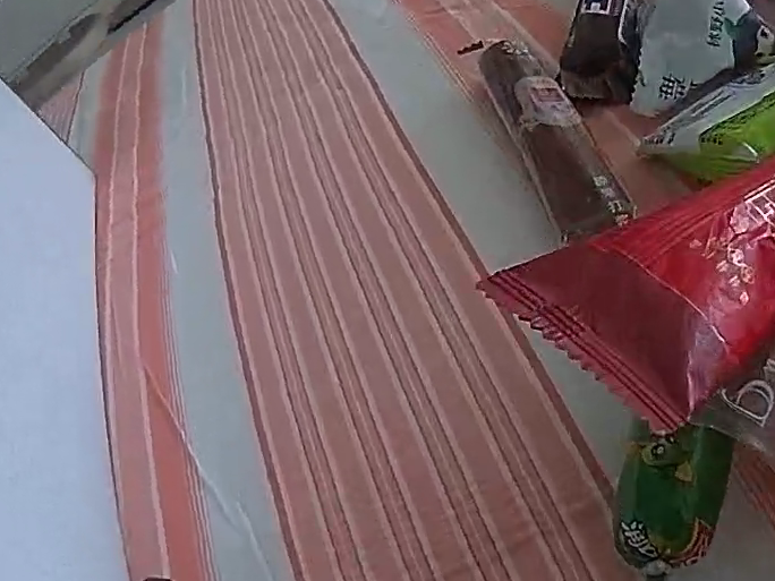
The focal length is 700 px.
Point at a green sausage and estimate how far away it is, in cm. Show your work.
Position in the image: (666, 501)
Endpoints: (614, 495), (717, 523)
Apparent size = sqrt((717 - 614)^2 + (523 - 495)^2) = 107 px
True size ≈ 2.2 cm
Distance = focal length * true size / apparent size = 700 * 2.2 / 107 = 14.4 cm
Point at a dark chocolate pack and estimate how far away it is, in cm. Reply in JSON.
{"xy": [610, 19], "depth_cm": 21.6}
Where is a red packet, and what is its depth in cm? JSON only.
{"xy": [695, 285], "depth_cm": 11.2}
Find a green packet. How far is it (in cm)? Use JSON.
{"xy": [774, 110], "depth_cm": 16.3}
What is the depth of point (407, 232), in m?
0.223
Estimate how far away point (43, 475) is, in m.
0.182
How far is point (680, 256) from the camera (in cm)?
11.5
